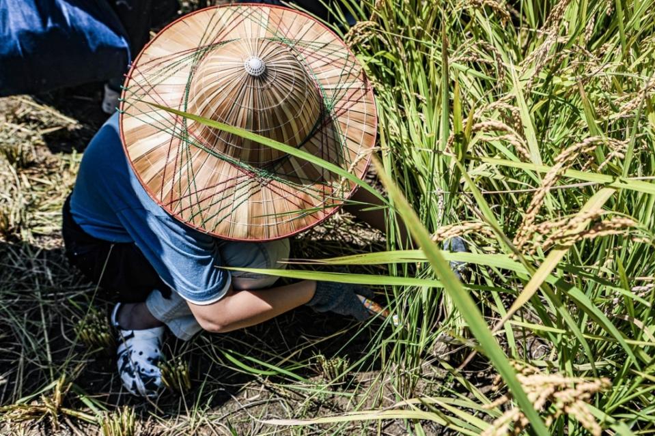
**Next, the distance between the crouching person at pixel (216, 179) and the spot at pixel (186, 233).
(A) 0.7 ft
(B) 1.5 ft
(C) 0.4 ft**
(C) 0.4 ft

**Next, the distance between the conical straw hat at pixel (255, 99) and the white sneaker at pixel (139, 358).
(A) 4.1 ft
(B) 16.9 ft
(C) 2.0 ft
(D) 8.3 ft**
(C) 2.0 ft

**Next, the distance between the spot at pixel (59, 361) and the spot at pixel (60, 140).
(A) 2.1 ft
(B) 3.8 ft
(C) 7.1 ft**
(A) 2.1 ft

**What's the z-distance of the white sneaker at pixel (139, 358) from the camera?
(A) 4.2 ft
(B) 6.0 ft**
(B) 6.0 ft

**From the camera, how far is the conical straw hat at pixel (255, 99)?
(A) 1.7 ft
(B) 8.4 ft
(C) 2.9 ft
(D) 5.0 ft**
(D) 5.0 ft

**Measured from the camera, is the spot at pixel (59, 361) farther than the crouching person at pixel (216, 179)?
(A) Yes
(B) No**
(A) Yes

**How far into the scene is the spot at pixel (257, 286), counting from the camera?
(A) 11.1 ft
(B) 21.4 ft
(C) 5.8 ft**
(C) 5.8 ft

